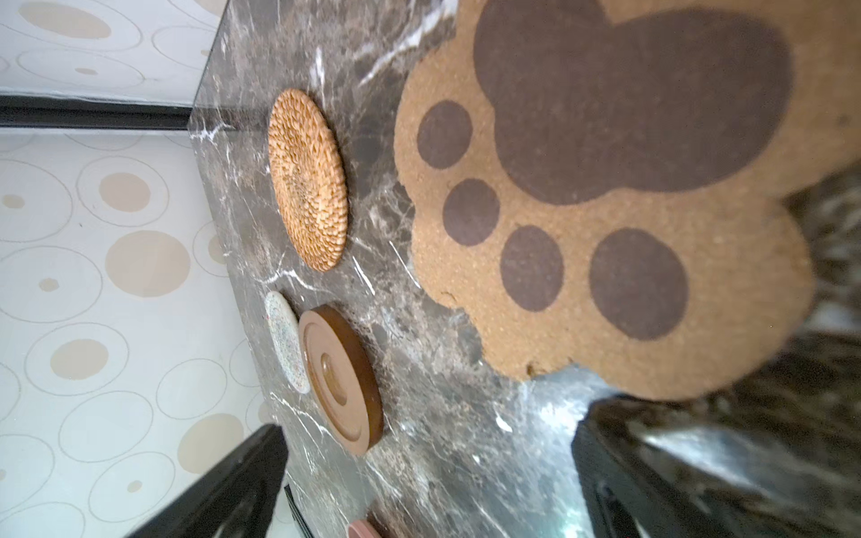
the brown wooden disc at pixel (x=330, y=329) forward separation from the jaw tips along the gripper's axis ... 0.105 meters.
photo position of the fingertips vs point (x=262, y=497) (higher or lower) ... Higher.
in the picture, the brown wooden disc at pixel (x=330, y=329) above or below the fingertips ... Above.
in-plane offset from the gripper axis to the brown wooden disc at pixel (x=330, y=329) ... 0.066 meters to the left, 0.040 meters down.
